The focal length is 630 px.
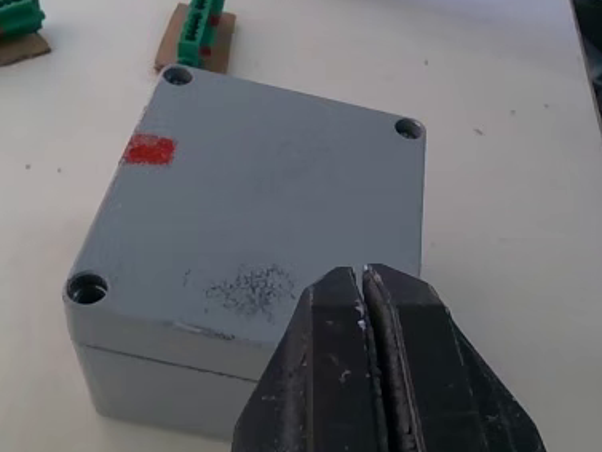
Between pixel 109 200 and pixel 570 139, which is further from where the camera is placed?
pixel 570 139

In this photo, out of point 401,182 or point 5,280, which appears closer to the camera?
point 401,182

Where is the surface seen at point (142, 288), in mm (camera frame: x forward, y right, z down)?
(129, -32, 13)

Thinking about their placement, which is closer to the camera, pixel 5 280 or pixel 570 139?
pixel 5 280

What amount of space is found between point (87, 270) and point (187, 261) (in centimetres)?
2.1

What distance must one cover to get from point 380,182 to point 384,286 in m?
0.078

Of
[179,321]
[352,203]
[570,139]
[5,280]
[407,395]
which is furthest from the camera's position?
[570,139]

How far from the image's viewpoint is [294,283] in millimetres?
134

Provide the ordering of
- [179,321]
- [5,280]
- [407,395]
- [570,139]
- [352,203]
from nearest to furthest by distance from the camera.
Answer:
[407,395] < [179,321] < [352,203] < [5,280] < [570,139]

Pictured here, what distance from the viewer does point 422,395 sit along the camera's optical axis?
0.064m

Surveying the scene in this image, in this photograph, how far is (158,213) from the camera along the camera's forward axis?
141mm

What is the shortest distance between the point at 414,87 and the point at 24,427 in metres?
0.201

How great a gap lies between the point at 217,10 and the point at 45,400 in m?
0.169

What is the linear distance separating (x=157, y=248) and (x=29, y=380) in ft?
0.215

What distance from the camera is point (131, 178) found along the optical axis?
0.146m

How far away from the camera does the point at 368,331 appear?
75 mm

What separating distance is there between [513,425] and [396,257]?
72 millimetres

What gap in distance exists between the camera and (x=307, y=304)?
0.258 ft

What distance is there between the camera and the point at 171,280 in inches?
5.16

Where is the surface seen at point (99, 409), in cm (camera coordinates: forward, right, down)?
(16.2, -5.2, 4.8)

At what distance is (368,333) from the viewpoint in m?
0.074

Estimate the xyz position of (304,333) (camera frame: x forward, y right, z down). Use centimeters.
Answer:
(7.4, 0.0, 1.3)

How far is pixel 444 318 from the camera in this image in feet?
0.247
